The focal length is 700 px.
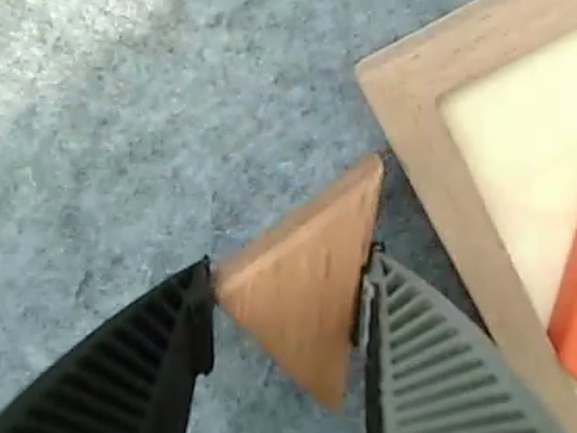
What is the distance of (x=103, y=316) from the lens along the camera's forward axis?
15.0 centimetres

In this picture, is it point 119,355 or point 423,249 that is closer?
point 119,355

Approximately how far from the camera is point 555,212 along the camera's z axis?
0.456ft

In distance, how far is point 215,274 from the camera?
128 millimetres

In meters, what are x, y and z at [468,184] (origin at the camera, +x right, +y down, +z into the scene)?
(0.033, -0.006, 0.129)

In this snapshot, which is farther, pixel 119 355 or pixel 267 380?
pixel 267 380

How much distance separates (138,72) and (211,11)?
0.057ft

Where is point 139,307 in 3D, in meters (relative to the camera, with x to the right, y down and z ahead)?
(-0.024, 0.014, 0.112)

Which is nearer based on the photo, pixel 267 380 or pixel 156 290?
pixel 156 290

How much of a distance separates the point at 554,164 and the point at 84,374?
0.092 metres

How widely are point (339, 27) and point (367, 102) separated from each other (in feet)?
0.049

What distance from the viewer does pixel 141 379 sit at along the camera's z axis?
100 mm

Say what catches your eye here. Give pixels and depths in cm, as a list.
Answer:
- tan wooden triangle (306, 304): 12.5 cm
- tray (417, 119): 12.2 cm

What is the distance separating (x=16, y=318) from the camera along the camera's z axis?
0.148 m

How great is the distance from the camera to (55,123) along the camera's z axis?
0.128 meters

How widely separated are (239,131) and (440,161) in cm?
3.7

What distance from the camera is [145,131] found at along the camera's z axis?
13.0 cm

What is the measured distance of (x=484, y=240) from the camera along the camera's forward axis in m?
0.135
